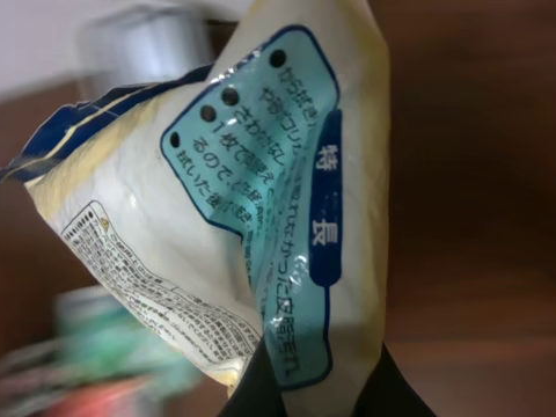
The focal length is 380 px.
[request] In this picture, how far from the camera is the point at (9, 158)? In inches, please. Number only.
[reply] 16.8
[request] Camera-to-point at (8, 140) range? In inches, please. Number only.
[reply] 17.1
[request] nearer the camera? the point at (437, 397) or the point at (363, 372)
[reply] point at (363, 372)
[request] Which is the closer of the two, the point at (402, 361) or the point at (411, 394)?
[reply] point at (411, 394)
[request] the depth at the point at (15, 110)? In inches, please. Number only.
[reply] 17.5
